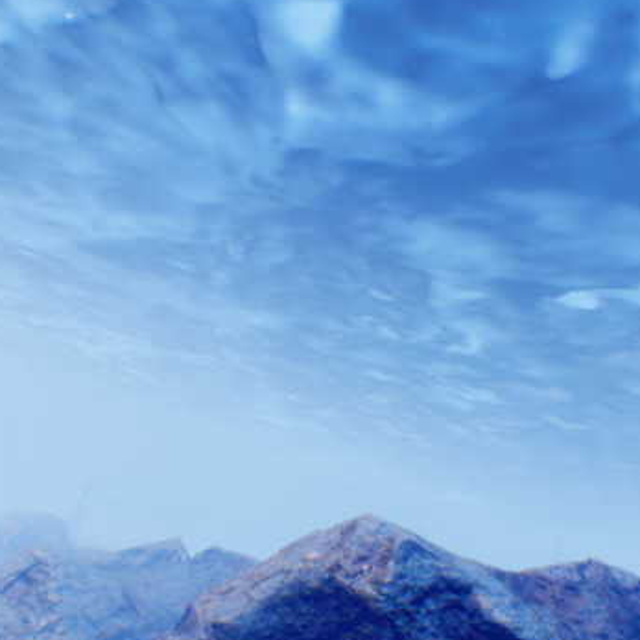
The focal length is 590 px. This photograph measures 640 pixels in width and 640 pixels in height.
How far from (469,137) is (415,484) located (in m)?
50.2

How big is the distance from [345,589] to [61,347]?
43557mm

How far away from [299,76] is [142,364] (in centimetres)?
3247

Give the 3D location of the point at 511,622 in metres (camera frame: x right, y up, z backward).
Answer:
(1.55, -2.45, -4.48)

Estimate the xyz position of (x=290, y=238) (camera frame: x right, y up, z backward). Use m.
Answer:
(-0.85, 2.18, -17.30)

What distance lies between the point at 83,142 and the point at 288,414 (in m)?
28.9

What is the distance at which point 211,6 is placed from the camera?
10605 mm

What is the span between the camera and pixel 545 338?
18.3m

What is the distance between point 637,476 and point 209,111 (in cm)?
2837

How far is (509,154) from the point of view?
38.1ft

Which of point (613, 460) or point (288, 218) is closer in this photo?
point (288, 218)

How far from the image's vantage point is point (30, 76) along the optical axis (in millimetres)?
13911

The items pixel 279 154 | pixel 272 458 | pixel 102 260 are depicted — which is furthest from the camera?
pixel 272 458

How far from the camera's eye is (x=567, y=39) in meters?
9.20

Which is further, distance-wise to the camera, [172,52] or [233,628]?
[172,52]

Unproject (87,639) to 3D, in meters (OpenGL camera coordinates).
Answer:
(-3.28, -4.51, -7.73)

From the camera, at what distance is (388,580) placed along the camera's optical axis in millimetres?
4467

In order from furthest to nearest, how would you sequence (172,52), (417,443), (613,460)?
(417,443) → (613,460) → (172,52)

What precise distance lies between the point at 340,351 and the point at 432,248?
10.6 metres

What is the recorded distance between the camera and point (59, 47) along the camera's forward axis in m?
12.7

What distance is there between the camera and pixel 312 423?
140 ft

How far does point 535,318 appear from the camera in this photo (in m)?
17.3

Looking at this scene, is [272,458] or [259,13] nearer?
[259,13]
